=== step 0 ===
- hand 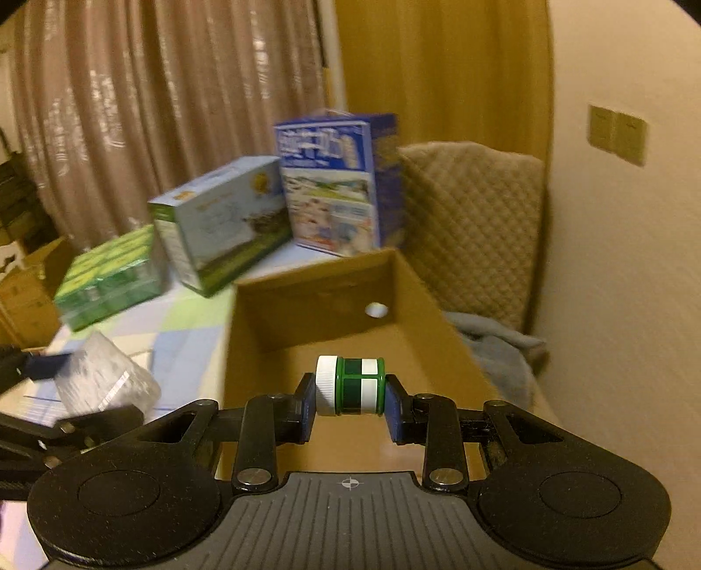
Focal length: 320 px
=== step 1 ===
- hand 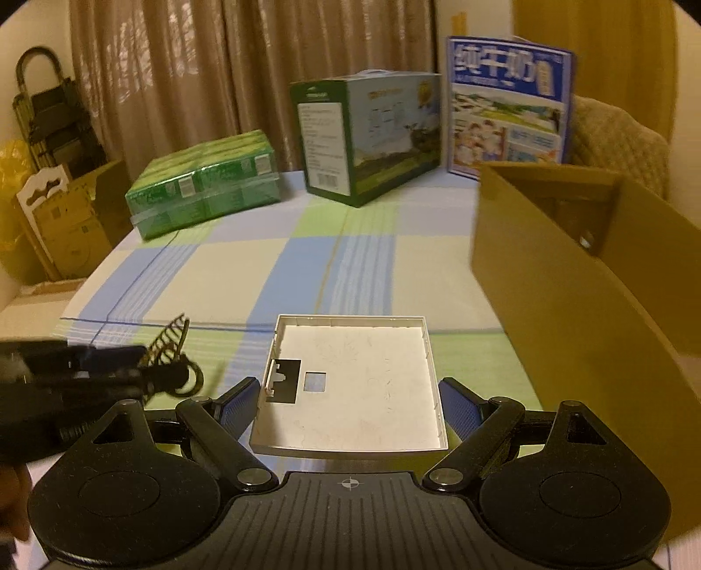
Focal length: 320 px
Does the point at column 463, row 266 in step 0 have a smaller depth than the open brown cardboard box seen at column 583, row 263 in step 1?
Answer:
no
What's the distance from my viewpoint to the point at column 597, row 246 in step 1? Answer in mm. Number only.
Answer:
348
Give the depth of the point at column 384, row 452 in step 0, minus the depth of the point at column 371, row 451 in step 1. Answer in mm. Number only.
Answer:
216
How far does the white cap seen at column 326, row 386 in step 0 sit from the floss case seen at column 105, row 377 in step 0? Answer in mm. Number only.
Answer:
134
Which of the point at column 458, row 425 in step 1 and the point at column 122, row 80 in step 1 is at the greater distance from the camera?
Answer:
point at column 122, row 80 in step 1
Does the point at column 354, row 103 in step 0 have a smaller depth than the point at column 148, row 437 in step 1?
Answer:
no
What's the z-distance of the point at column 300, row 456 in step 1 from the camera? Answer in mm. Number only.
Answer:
124
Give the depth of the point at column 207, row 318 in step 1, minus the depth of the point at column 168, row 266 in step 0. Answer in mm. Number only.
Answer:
-415
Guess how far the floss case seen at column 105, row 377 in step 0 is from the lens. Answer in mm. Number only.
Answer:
149
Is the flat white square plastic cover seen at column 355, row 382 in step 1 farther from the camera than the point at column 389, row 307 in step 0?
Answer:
no
